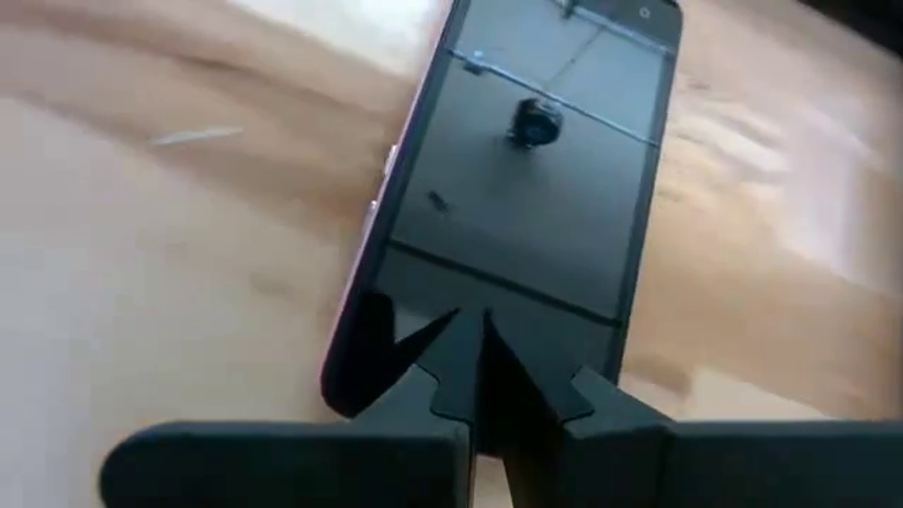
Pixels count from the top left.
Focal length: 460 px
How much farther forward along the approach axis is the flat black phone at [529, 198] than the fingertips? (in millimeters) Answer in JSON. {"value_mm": 32}
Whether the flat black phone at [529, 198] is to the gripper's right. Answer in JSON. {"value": true}
